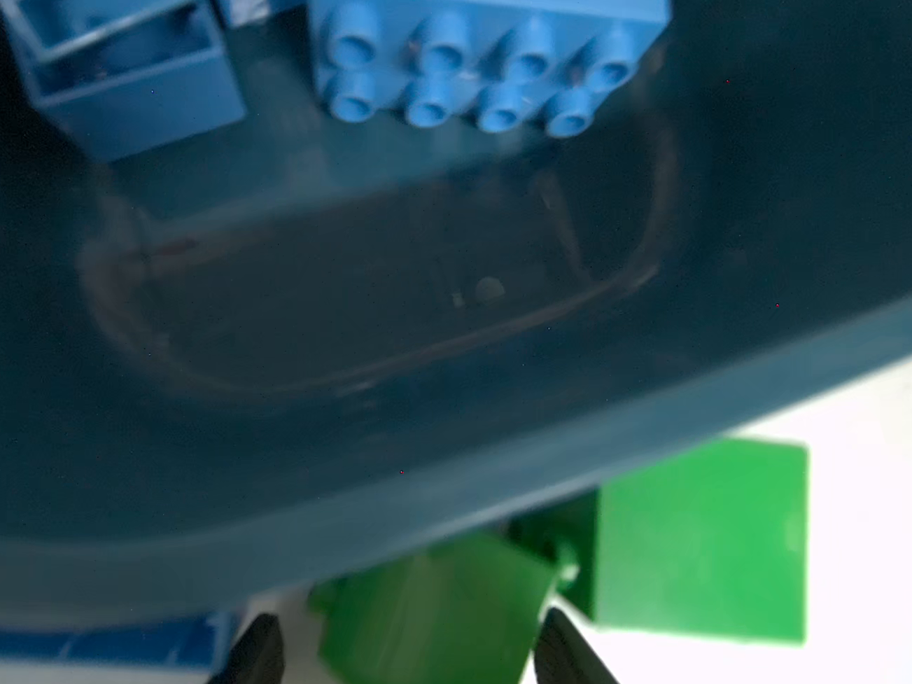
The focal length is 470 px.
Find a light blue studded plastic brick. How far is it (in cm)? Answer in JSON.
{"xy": [504, 40], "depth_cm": 8.2}
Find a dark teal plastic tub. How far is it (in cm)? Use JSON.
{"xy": [276, 267], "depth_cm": 9.8}
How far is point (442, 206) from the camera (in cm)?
10.4
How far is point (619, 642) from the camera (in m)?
0.106
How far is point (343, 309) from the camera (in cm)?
9.9
